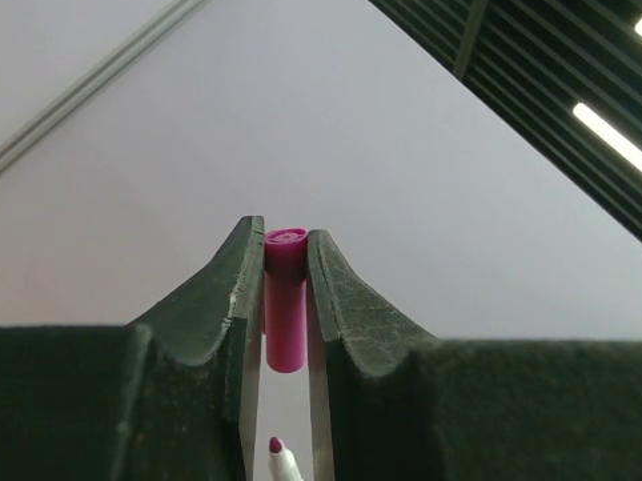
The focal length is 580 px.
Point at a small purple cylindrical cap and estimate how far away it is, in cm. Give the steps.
Location: (288, 241)
Edges: (284, 372), (286, 229)
Span in the image = √((286 − 284)² + (372 − 229)²) = 143 px
Real span ≈ 3.8 cm
Distance = focal length × real span / span in the image = 580 × 3.8 / 143 = 15.4 cm
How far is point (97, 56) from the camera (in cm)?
98.1
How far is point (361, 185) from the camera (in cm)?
89.5
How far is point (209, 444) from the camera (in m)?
0.058
